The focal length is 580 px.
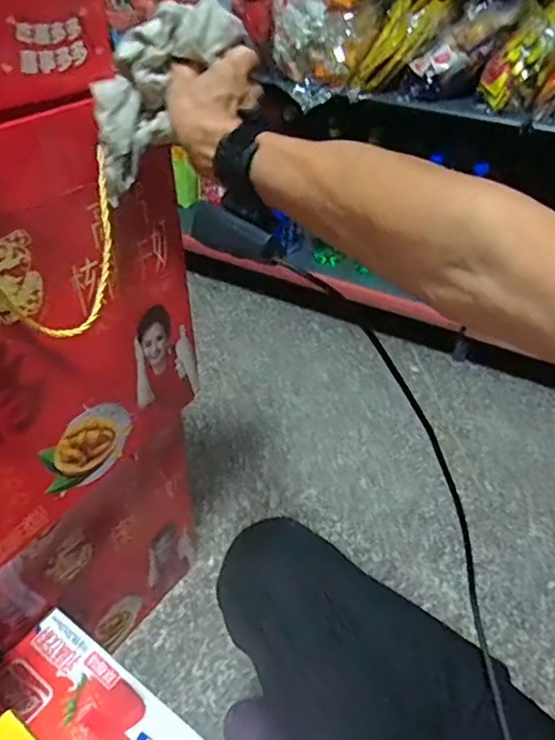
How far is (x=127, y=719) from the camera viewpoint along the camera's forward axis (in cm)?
61.5

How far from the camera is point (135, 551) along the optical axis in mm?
920

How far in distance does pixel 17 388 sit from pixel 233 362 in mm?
940

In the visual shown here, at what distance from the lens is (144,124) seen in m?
0.49

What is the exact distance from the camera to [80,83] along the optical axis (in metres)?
0.49

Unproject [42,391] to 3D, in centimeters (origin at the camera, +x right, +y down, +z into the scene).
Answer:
(-21.4, 2.0, 53.2)

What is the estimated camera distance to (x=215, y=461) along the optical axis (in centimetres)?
119.4

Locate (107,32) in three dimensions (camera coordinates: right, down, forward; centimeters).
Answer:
(-14.7, -29.2, 49.8)

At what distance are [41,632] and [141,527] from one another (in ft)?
0.76

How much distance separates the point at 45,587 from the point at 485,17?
120.6cm

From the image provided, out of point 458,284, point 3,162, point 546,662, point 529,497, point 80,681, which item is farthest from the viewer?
point 529,497

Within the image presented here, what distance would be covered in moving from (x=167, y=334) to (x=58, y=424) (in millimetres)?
156

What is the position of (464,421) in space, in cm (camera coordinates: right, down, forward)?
(40.5, 11.1, 126.1)

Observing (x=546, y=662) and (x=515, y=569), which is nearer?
(x=546, y=662)

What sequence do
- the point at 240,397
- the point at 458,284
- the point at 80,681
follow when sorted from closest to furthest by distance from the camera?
1. the point at 458,284
2. the point at 80,681
3. the point at 240,397

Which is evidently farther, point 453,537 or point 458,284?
point 453,537

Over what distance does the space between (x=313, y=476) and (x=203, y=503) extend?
22.8cm

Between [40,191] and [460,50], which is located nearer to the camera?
[40,191]

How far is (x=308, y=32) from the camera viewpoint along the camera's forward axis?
1.19m

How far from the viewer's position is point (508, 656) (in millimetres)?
908

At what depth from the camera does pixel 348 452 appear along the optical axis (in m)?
1.22

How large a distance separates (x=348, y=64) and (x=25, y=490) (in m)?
1.09

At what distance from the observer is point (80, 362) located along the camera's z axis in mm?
561
